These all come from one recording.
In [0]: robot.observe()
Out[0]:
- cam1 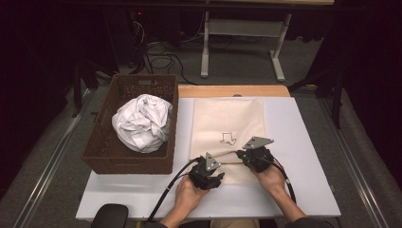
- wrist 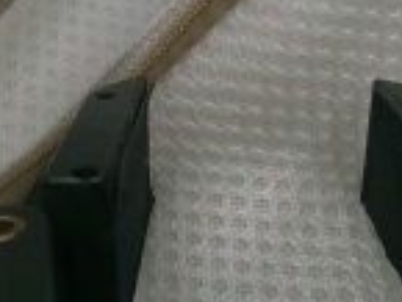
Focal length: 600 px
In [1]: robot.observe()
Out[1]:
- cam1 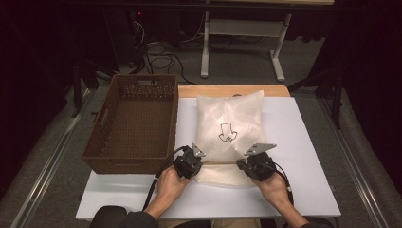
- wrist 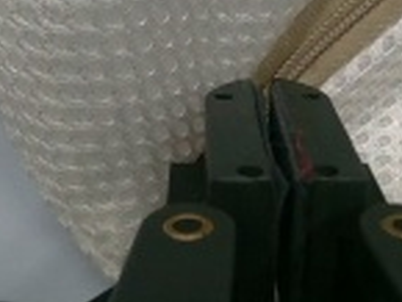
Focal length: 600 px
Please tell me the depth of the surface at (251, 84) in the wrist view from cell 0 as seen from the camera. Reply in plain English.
10.0 cm from the camera.
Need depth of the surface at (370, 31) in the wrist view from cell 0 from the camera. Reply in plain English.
The surface at (370, 31) in the wrist view from cell 0 sits about 10.1 cm away.
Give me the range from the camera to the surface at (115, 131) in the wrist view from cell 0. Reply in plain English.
Around 7.9 cm.
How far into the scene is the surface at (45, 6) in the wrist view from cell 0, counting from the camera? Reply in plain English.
That's 12.8 cm.
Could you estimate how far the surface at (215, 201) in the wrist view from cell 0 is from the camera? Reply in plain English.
Around 9.8 cm.
